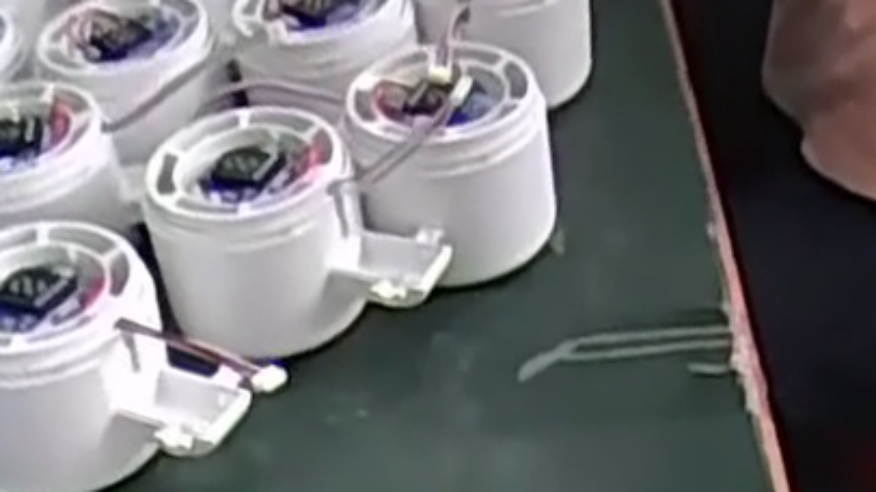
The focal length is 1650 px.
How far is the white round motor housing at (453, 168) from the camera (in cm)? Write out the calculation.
Edges: (461, 42), (461, 287)
True span ≈ 7.2 cm
Span in the image = 287 - 42 = 245 px
Depth = focal length * true span / span in the image = 1650 * 7.2 / 245 = 48.5 cm
